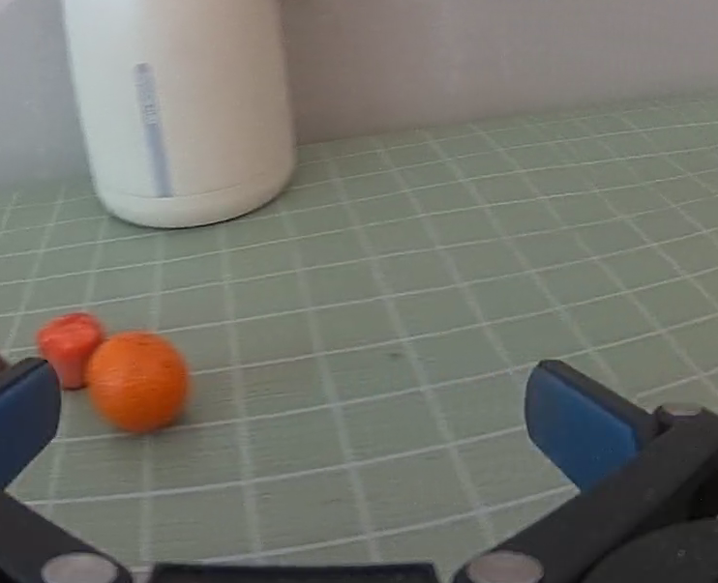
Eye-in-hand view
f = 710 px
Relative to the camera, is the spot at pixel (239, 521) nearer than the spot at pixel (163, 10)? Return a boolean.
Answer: true
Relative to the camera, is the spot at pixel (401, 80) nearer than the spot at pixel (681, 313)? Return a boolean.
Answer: false
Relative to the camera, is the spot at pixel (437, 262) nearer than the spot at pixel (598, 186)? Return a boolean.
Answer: true
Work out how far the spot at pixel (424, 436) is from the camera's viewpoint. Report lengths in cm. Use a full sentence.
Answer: From where the picture was taken, the spot at pixel (424, 436) is about 26.7 centimetres away.
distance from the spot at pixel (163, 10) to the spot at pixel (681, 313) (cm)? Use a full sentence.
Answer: Measured in 3D, the distance from the spot at pixel (163, 10) to the spot at pixel (681, 313) is 30.1 centimetres.
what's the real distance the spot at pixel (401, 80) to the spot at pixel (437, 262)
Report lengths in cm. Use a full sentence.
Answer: The Euclidean distance from the spot at pixel (401, 80) to the spot at pixel (437, 262) measures 21.3 centimetres.
